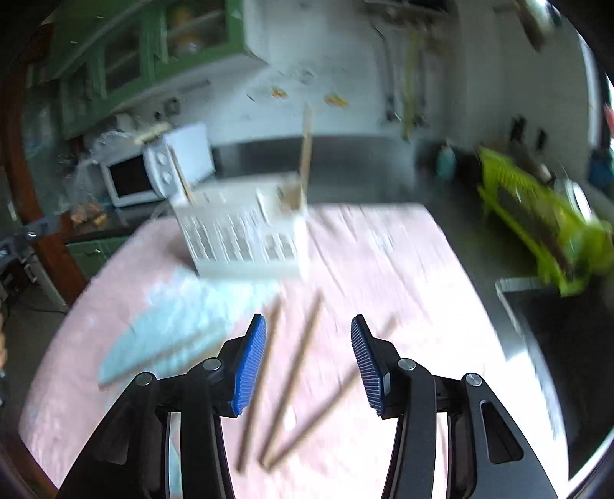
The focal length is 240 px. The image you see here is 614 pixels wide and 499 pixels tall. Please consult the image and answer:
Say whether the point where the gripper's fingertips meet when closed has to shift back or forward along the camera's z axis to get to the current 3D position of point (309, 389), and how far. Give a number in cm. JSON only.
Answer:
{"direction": "forward", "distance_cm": 9.7}

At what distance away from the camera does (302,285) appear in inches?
13.83

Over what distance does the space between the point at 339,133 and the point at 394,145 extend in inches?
9.88

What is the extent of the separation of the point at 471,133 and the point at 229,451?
45.38 inches

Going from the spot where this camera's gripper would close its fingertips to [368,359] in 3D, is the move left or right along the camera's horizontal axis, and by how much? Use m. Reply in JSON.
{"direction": "right", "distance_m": 0.023}

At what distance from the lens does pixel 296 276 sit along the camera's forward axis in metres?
0.36

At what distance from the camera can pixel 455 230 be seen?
474 millimetres

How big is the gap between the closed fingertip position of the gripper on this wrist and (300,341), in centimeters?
15.8

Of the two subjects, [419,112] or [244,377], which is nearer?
[244,377]

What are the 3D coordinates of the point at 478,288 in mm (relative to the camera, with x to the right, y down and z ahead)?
(300, 48, 329)

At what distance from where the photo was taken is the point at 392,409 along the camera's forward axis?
63mm

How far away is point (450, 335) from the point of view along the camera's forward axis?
25.4 cm

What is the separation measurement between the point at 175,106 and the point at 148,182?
46.2cm

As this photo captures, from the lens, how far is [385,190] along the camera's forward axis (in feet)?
2.23

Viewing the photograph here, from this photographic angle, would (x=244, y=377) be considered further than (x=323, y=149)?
No

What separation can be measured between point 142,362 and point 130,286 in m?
0.20

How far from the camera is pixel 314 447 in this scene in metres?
0.17

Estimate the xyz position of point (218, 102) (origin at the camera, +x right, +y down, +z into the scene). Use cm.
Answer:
(-40.0, -72.4, 84.3)

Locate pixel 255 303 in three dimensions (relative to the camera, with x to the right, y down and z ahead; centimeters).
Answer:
(-7.3, 6.0, 33.1)

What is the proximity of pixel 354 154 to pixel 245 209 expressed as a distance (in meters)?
0.83

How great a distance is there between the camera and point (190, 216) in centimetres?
30.2

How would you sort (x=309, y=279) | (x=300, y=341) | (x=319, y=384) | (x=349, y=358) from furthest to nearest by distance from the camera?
(x=309, y=279) → (x=300, y=341) → (x=349, y=358) → (x=319, y=384)

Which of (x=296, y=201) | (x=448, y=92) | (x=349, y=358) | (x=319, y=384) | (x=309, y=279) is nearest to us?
(x=319, y=384)

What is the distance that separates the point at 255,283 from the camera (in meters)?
0.36

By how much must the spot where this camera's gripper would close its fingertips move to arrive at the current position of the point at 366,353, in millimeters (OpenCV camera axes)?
(23, -1, -44)

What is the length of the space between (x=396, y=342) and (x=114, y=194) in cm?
117.1
